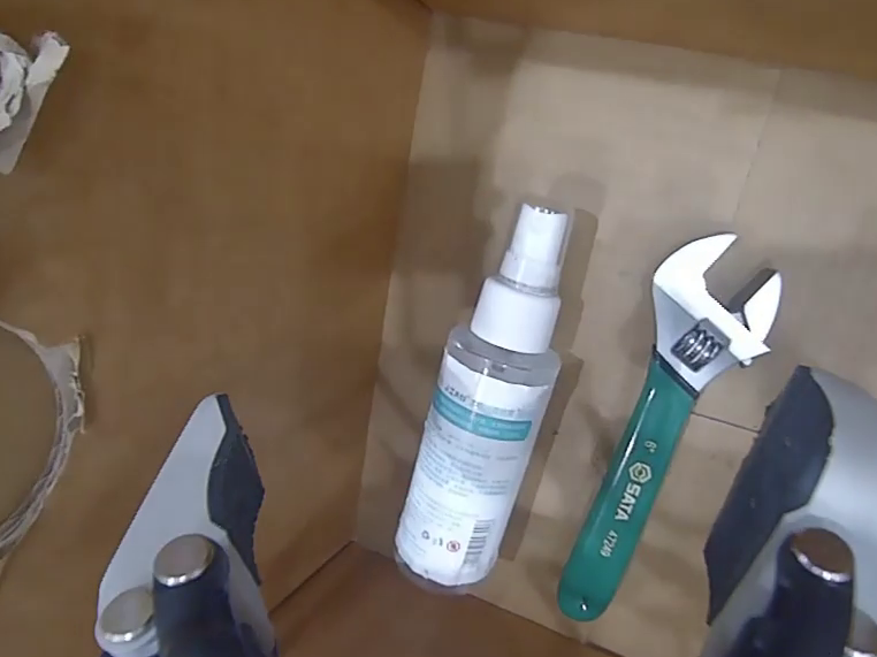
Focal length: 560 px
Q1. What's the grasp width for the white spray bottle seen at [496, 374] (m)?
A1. 0.035 m

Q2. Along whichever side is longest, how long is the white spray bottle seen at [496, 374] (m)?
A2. 0.133 m

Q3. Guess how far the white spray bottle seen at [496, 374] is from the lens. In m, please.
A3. 0.168 m

